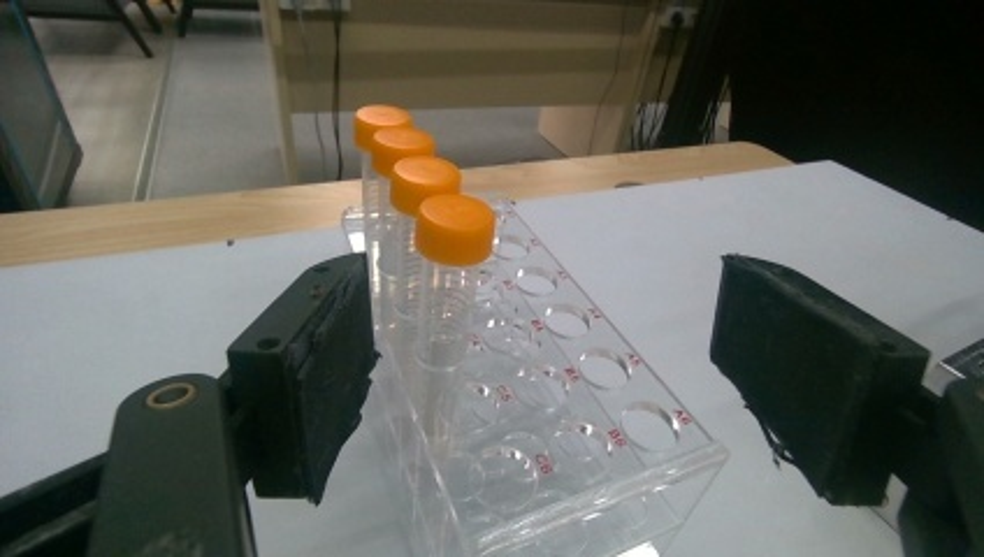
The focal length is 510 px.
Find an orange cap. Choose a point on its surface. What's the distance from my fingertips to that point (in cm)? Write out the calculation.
Where the fingertips would meet: pixel (535, 287), depth ~ 11.2 cm
Orange cap: pixel (456, 216), depth ~ 13.0 cm
Ahead = object depth - fingertip depth = 13.0 - 11.2 = 1.8 cm
Right of the fingertips ~ -1.9 cm
Down from the fingertips ~ -1.8 cm
Straight-line distance = sqrt(ahead**2 + right**2 + down**2) = sqrt(1.8**2 + (-1.9)**2 + (-1.8)**2) = 3.2 cm
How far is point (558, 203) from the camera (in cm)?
40.2
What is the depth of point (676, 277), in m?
0.337
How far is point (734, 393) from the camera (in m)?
0.259
